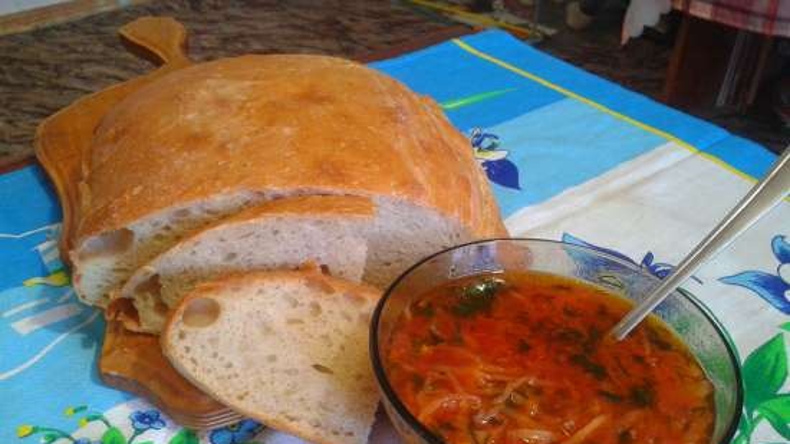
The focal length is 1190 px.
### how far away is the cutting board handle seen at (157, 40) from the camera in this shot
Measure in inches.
Around 32.5 in

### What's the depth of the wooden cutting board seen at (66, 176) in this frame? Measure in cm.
Around 70.4 cm

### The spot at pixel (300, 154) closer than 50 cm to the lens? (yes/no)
No

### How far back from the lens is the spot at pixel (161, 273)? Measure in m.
Around 0.588 m

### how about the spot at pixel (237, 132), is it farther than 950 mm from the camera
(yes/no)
No

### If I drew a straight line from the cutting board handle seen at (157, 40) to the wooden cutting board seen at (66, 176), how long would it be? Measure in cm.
Around 15.8 cm

